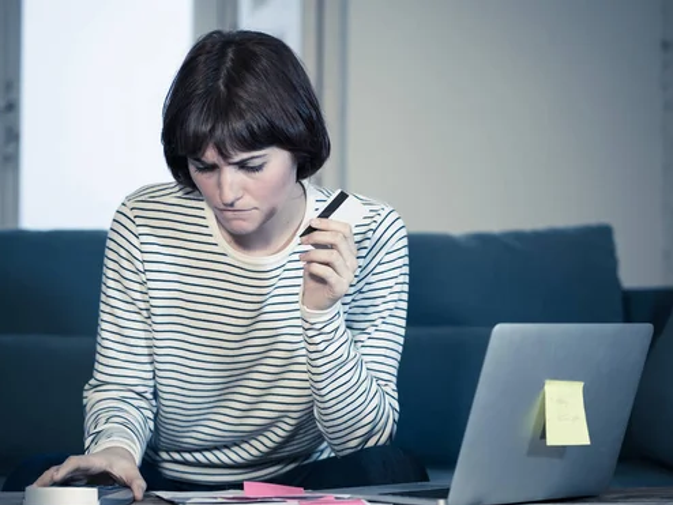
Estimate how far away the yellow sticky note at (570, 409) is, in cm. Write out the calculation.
Opposite edges: (567, 380), (567, 446)
Actual span ~ 7.8 cm
Apparent span = 446 - 380 = 66 px
Focal length ~ 2300 px
Distance from the camera = focal length * actual span / apparent span = 2300 * 7.8 / 66 = 271.8 cm
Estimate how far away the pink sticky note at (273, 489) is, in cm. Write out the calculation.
Opposite edges: (242, 489), (304, 493)
Actual span ~ 7.6 cm
Apparent span = sqrt((304 - 242)**2 + (493 - 489)**2) = 62 px
Distance from the camera = focal length * actual span / apparent span = 2300 * 7.6 / 62 = 281.9 cm
